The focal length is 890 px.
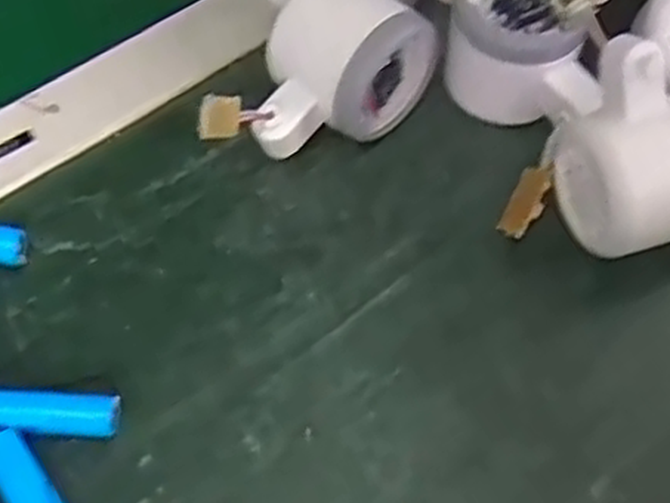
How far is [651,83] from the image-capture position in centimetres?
33.9

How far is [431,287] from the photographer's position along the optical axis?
36.9cm

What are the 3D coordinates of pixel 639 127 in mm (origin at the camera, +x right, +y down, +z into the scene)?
(117, -48, 340)

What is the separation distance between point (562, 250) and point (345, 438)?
122 millimetres

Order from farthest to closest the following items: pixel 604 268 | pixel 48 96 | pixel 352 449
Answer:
pixel 48 96
pixel 604 268
pixel 352 449

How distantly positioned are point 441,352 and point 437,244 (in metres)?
0.049

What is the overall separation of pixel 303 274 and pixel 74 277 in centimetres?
9.3

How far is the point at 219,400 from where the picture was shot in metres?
0.343

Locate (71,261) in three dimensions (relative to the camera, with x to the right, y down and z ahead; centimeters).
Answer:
(-10.8, 0.4, 37.6)

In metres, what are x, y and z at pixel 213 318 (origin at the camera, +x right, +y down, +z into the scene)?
(-0.049, 0.027, 0.362)

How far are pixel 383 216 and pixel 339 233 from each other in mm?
21

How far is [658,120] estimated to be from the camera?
1.117 ft

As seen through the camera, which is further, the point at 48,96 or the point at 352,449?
the point at 48,96

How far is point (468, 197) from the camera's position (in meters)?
0.387

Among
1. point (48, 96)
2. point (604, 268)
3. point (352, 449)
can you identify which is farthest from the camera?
point (48, 96)

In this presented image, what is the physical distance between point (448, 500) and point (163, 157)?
0.640ft

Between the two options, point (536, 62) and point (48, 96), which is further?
point (48, 96)

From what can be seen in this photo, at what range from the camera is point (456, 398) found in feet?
1.125

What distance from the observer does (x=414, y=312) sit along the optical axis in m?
0.364

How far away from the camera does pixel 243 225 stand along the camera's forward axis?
389mm

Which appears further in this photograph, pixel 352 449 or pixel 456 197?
pixel 456 197

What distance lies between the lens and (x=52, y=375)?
345mm

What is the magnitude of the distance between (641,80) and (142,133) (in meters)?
0.214
